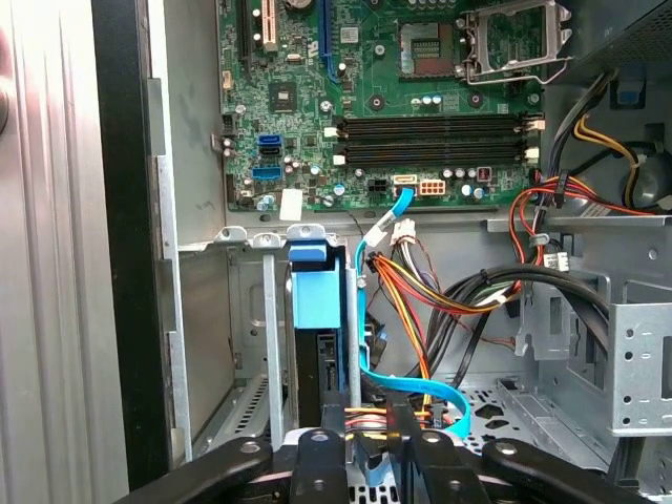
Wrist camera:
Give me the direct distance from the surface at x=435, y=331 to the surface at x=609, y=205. I'd say 14.6 centimetres.
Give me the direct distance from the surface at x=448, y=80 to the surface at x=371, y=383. I'd say 23.1 centimetres.
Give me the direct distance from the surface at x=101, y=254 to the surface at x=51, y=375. I'd say 11.8 centimetres.
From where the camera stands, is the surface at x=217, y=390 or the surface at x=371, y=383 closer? The surface at x=371, y=383, I think.
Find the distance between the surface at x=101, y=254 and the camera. Roughly 35.4 centimetres from the viewpoint.
